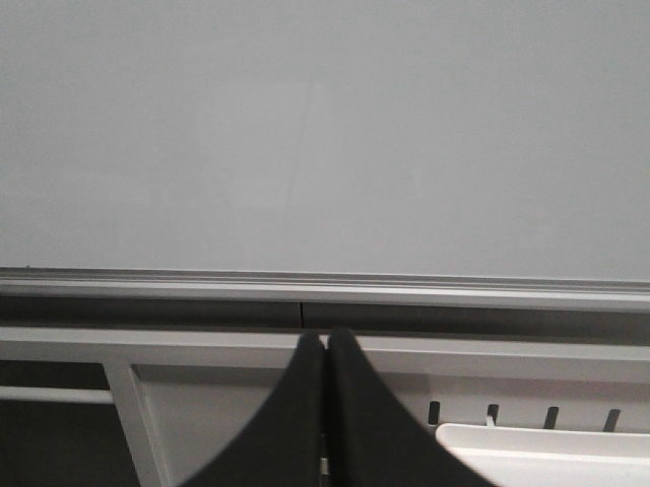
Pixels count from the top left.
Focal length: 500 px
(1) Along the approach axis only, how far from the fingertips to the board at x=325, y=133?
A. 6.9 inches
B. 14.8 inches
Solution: A.
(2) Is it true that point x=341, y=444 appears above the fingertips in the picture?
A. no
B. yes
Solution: A.
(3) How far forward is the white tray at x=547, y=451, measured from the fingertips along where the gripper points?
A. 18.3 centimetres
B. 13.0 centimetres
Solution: A.
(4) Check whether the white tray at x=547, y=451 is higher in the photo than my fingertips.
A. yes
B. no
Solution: B.
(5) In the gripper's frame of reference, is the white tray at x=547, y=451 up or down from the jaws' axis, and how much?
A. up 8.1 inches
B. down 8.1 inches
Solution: B.
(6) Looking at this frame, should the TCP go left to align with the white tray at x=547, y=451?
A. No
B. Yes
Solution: A.
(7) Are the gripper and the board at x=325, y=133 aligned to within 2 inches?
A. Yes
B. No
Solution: A.
